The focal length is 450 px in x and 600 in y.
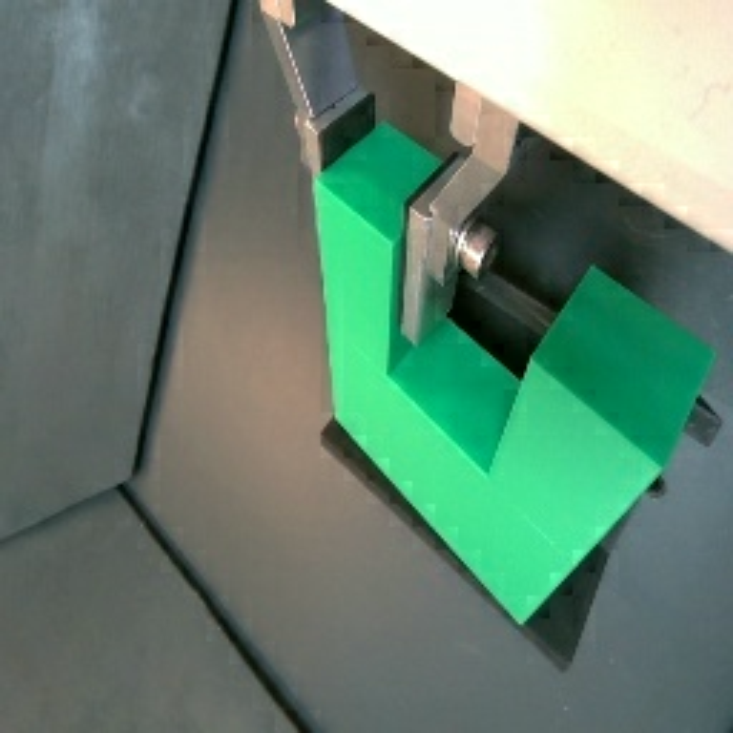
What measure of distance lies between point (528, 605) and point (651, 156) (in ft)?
0.39

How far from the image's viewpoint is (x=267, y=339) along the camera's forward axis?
0.26m

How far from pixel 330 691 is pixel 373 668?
0.04 m

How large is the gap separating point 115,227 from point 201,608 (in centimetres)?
19.4

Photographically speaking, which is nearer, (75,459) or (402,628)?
(402,628)

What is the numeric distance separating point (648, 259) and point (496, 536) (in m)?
0.10

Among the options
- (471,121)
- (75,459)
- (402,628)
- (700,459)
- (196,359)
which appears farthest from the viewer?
(75,459)

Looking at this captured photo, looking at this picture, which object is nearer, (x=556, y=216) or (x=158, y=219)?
(x=556, y=216)

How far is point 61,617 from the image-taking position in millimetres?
305

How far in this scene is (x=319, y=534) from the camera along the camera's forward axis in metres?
0.26

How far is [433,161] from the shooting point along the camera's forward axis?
0.13m

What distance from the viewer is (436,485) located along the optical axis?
0.517ft

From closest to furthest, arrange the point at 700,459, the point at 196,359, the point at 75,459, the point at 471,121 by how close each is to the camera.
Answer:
the point at 471,121, the point at 700,459, the point at 196,359, the point at 75,459

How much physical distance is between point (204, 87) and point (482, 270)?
215 mm

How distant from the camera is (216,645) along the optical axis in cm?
29.1

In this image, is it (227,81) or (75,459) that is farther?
(75,459)

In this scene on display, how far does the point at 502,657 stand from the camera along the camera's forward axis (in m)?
0.21

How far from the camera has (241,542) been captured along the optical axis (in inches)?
11.36

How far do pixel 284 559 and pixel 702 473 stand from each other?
212mm

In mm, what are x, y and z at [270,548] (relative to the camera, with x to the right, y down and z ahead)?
(-54, 85, 277)

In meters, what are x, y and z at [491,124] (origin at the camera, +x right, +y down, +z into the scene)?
(0.029, -0.040, 0.097)

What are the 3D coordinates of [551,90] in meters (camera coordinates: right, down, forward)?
(0.029, -0.032, 0.067)

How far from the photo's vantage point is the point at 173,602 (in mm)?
305
